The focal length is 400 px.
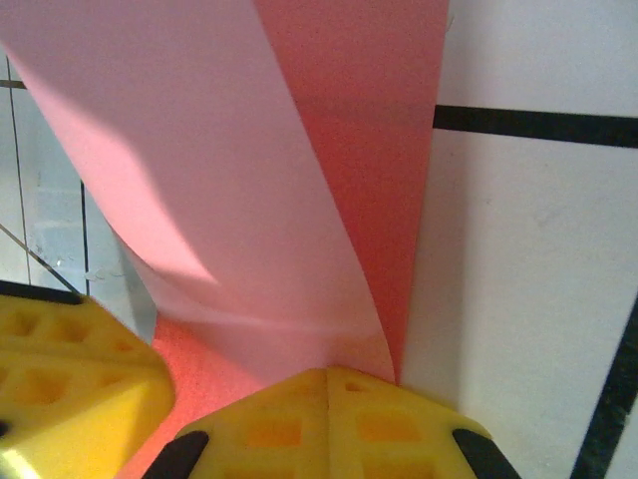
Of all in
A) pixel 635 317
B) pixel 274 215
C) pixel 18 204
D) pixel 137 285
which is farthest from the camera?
pixel 18 204

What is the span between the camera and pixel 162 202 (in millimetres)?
130

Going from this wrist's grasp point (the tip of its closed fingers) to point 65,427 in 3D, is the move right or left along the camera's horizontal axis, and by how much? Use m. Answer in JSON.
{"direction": "left", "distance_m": 0.058}

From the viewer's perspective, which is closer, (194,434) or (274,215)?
(194,434)

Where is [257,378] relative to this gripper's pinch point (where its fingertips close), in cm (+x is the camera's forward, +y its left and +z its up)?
(2.1, 2.0, -0.5)

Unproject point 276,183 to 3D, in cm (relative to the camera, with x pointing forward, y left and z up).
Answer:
(9.6, 1.0, 1.5)

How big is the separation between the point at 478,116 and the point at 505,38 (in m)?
0.012

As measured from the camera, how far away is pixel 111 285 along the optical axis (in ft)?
0.567

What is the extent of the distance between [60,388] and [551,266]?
10.9cm

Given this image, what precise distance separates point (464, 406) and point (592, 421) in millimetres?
20

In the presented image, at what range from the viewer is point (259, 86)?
93mm

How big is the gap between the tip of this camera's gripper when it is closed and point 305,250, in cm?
3.3

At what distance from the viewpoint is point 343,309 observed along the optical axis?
0.292 feet

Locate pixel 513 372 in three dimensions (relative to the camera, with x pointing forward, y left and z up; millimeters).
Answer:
(67, -33, -22)

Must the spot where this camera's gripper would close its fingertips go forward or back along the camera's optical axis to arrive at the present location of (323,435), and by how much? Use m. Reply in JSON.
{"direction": "back", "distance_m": 0.031}

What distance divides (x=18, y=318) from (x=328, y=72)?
0.344 ft

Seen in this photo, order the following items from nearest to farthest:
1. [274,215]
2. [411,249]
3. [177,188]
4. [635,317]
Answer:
1. [635,317]
2. [411,249]
3. [274,215]
4. [177,188]

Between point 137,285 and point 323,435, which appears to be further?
point 137,285

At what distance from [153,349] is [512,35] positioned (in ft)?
0.366

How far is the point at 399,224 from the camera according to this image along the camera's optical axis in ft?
0.251

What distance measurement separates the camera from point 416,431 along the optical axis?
6.5 cm

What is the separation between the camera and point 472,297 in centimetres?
7.0

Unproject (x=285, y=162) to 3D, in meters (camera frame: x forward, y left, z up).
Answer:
(0.092, 0.008, 0.019)

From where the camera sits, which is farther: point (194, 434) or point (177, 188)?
point (177, 188)

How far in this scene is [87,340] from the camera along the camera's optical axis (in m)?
0.107

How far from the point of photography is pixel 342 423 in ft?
0.215

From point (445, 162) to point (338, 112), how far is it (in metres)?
0.025
